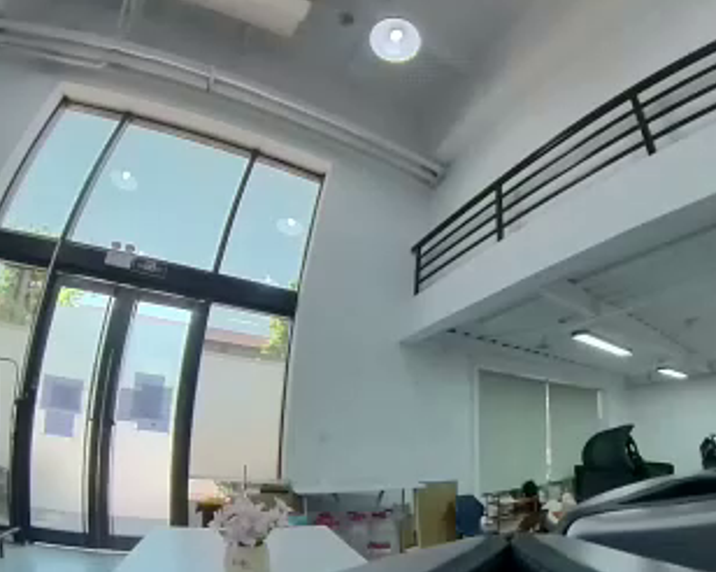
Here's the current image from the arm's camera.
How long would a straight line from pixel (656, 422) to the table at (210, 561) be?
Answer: That's roughly 635 cm.
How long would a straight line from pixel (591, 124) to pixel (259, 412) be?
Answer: That's roughly 404 cm.
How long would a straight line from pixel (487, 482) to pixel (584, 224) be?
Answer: That's roughly 347 cm.
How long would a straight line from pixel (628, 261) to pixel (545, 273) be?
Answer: That's roughly 79 cm.
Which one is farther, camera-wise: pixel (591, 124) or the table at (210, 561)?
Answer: My answer is pixel (591, 124).
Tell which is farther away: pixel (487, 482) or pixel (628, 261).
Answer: Pixel (487, 482), by depth.
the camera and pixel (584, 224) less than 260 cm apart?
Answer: Yes.
